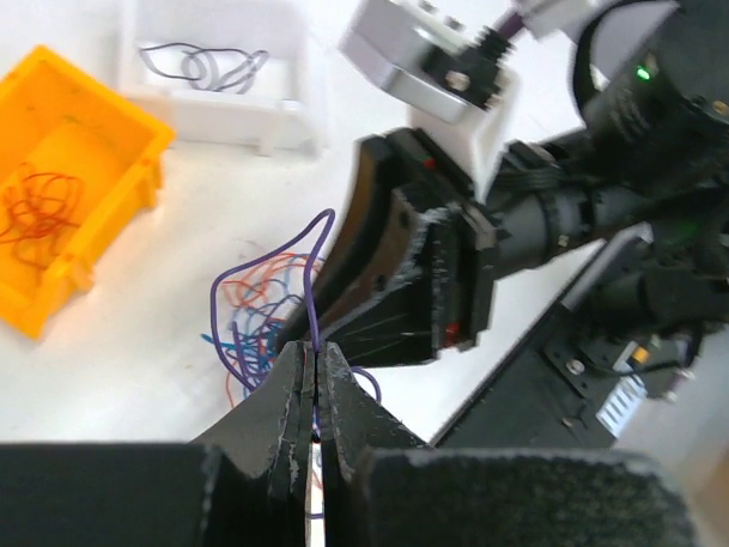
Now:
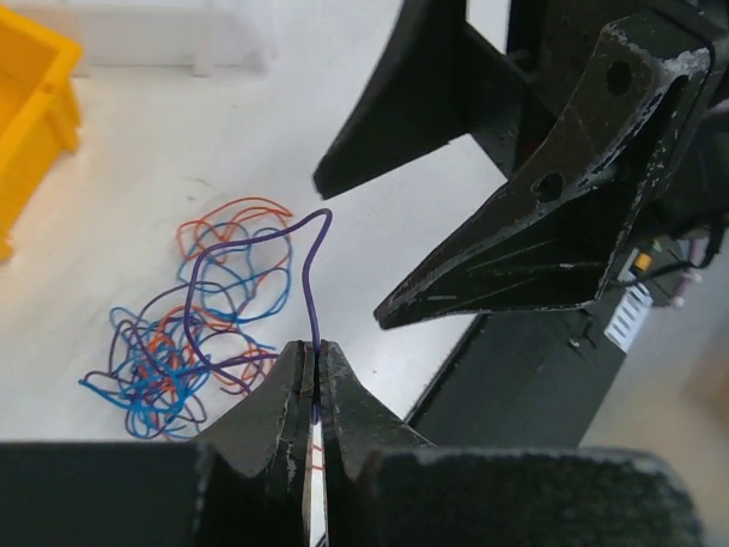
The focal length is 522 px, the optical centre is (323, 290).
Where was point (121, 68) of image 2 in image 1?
[199, 144]
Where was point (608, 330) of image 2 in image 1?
[601, 415]
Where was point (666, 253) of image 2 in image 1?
[665, 350]
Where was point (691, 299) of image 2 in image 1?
[684, 395]
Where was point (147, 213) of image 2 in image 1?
[205, 265]
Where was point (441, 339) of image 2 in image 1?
[443, 403]
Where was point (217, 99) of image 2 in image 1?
[274, 176]
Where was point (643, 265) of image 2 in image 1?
[641, 358]
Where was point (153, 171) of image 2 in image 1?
[214, 231]
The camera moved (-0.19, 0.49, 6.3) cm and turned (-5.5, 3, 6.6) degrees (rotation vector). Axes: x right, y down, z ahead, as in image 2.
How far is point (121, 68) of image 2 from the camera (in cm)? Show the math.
In image 1: (199, 144)
Lens distortion: small
Corrected for the turn = (199, 144) rotated by (5.5, -3, -6.6) degrees = (146, 104)
Shift in y = 104 − 68 = 36 px
Pixels from centre = 104 − 290 = -186 px
Depth = (focal length × move down − pixels from centre × move ahead) ÷ shift = (522 × 0.49 − (-186) × 6.3) ÷ 36 = (255.78 − (-1171.8)) ÷ 36 = 1427.58 ÷ 36 = 39.7 cm
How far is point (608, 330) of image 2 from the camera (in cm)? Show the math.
In image 1: (601, 415)
Lens distortion: small
Corrected for the turn = (601, 415) rotated by (5.5, -3, -6.6) degrees = (572, 331)
Shift in x = 572 − 608 = -36 px
Pixels from centre = 572 − 323 = 249 px
Depth = (focal length × move right − pixels from centre × move ahead) ÷ shift = (522 × (-0.19) − 249 × 6.3) ÷ (-36) = (-99.18 − 1568.7) ÷ (-36) = -1667.88 ÷ (-36) = 46.3 cm
